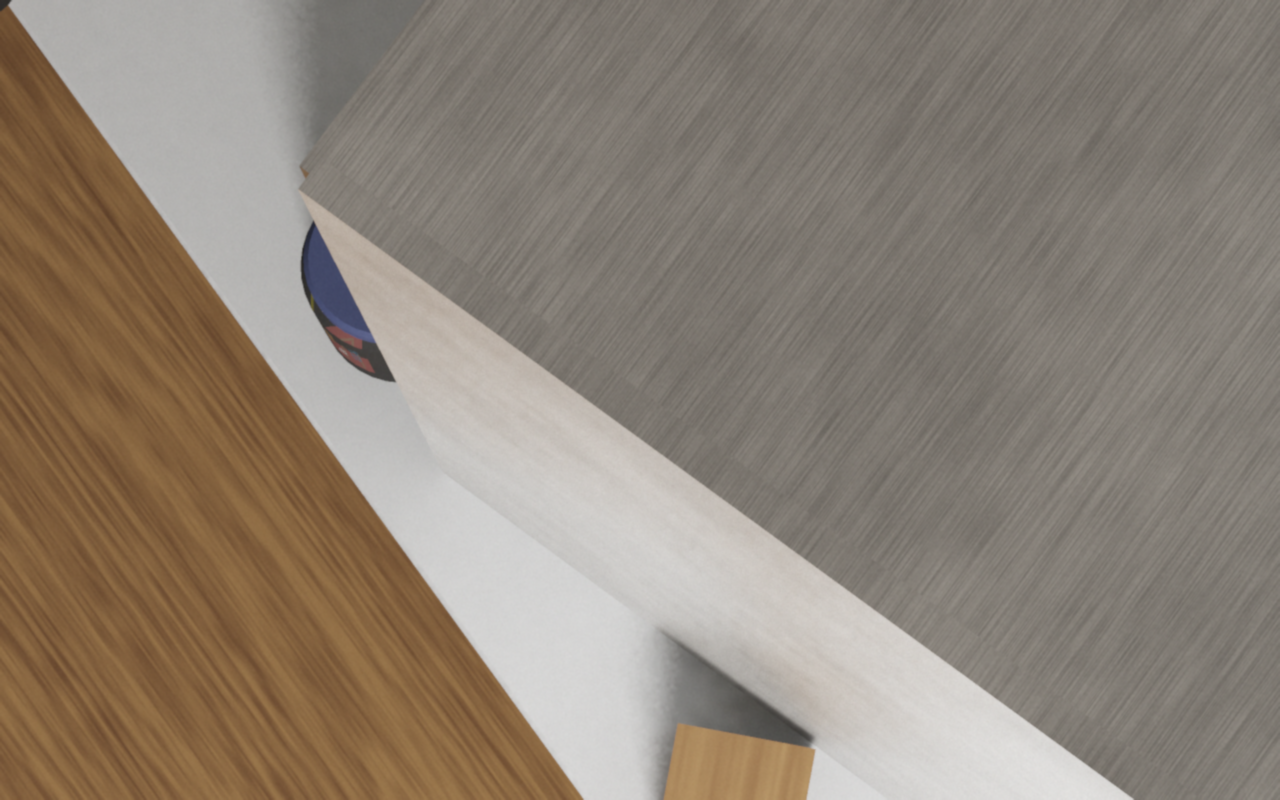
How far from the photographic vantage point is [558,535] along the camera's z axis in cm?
161.8

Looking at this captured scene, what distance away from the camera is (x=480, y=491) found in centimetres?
169.5

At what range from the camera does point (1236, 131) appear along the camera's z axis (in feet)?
3.54

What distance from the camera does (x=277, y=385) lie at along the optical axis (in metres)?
2.42

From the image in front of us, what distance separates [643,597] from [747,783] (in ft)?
0.35

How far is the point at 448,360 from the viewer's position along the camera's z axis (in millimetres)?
1239

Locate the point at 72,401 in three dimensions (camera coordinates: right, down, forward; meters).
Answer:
(-0.329, 0.001, 2.423)

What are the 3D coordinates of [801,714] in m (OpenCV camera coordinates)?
(0.062, 0.121, 1.612)

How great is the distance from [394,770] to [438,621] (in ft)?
0.29

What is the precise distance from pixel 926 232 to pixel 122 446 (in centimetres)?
139.7

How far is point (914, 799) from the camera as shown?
1.62 metres

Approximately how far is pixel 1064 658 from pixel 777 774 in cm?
62.1

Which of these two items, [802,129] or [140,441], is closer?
[802,129]

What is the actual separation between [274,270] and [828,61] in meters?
0.71

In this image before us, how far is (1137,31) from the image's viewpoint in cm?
108.2

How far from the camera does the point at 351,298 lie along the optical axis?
163.9 cm

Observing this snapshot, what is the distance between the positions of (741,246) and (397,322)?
0.19 metres

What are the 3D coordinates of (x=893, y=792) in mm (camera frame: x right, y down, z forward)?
(101, 157, 1664)

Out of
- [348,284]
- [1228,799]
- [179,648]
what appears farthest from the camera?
[179,648]

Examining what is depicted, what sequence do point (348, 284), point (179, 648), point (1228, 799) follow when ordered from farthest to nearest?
1. point (179, 648)
2. point (348, 284)
3. point (1228, 799)

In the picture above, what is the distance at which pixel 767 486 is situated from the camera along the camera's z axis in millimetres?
1067

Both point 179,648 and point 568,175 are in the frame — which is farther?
point 179,648

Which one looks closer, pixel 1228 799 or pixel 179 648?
pixel 1228 799
